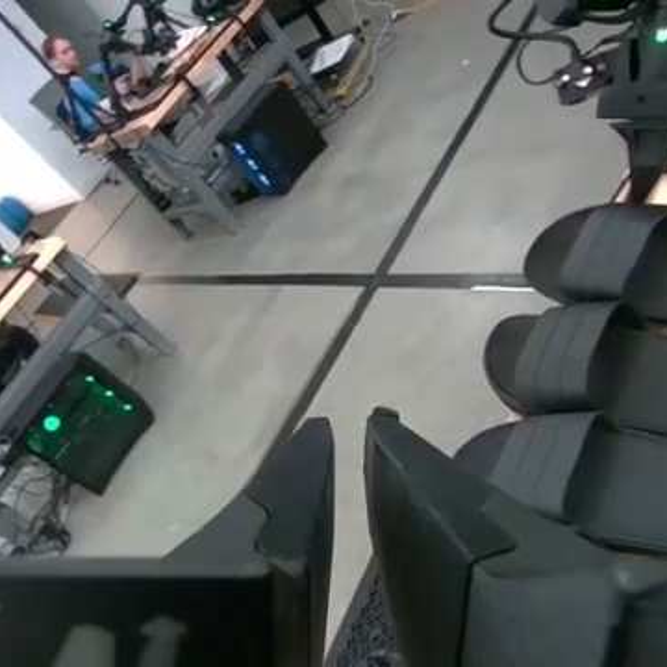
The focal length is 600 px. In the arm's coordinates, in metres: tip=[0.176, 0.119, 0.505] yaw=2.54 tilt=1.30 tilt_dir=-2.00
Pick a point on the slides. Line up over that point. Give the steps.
Slides: at (664, 371)
Going straight down, the gripper lands: below the picture
Offset right in the picture ≈ 0.110 m
Offset up in the picture ≈ 0.269 m
Picture right, in the arm's axes = (cos(yaw), sin(yaw)) = (cos(2.54), sin(2.54)) = (-0.824, 0.566)
Picture up, in the arm's axes = (-sin(yaw), cos(yaw)) = (-0.566, -0.824)
Move = offset right × picture right + offset up × picture up = 0.110 × (-0.824, 0.566) + 0.269 × (-0.566, -0.824) = (-0.243, -0.159) m
Target = tip + move = (0.176, 0.119) + (-0.243, -0.159) = (-0.067, -0.040) m
Length of the move = √((-0.243)² + (-0.159)²) = 0.290 m
Lined up before moving (within 0.02 m)? 0.290 ≥ 0.02, so no
